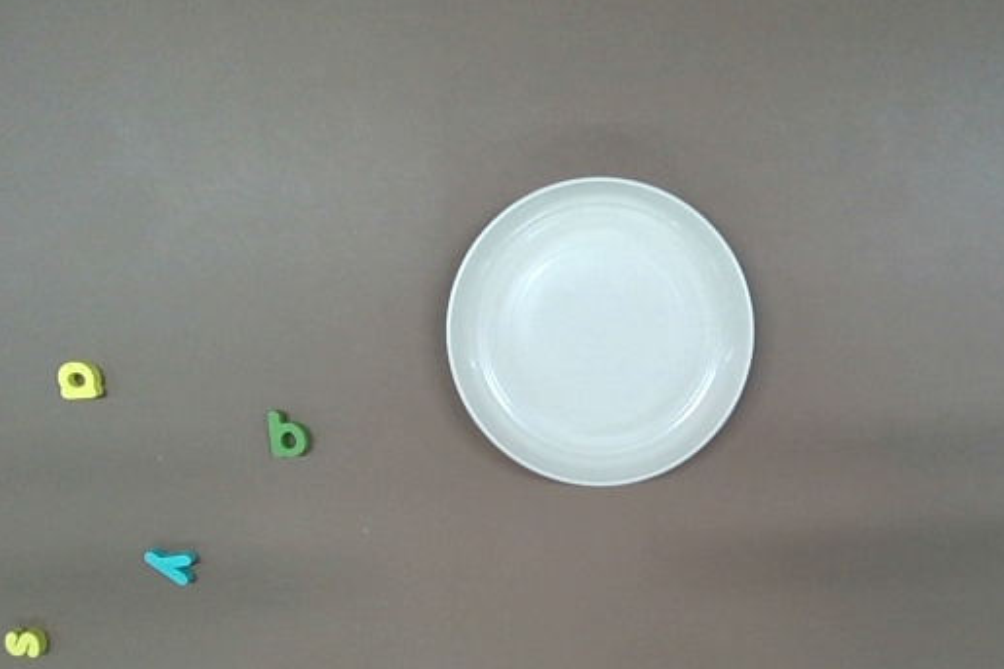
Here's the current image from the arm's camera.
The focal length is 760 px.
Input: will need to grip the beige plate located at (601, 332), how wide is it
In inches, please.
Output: 7.8 inches.
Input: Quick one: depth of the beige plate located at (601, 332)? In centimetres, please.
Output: 50.5 centimetres.
